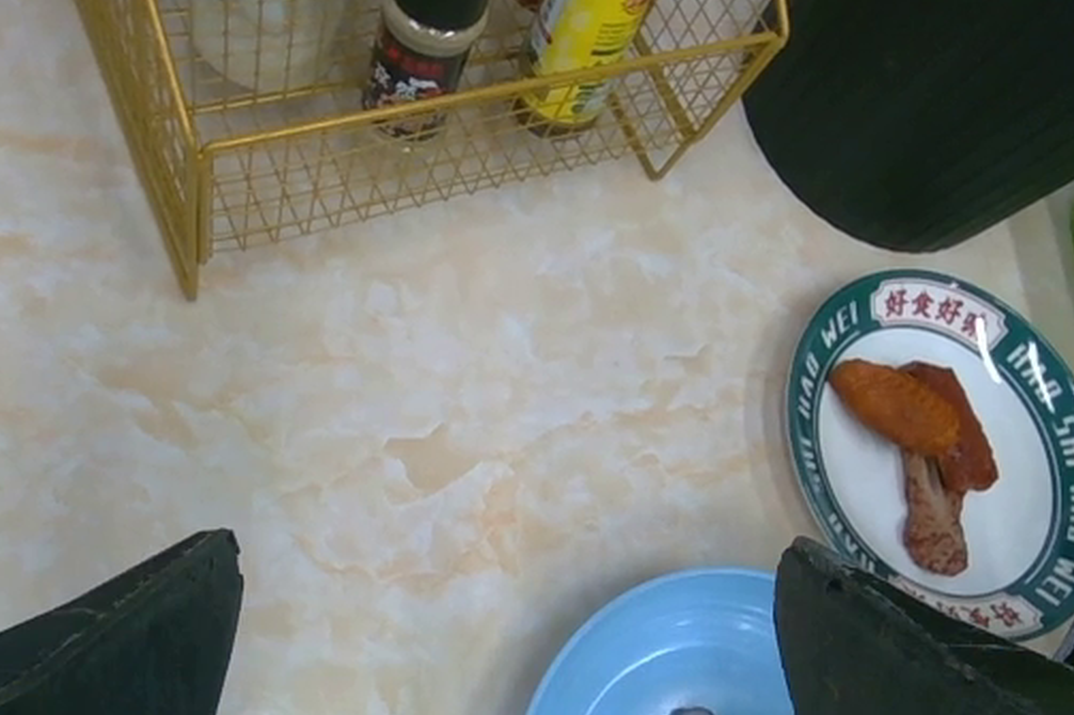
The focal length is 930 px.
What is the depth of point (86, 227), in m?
0.40
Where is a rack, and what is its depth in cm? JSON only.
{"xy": [321, 173], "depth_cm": 43.8}
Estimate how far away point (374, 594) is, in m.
0.39
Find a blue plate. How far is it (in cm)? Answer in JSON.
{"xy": [673, 649], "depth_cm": 40.8}
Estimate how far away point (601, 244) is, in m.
0.47
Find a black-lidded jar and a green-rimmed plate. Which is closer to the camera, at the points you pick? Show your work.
Black-lidded jar: pixel (417, 20), depth ≈ 33.8 cm
Green-rimmed plate: pixel (906, 314), depth ≈ 50.2 cm
Comparison: 33.8 < 50.2
Closer: black-lidded jar
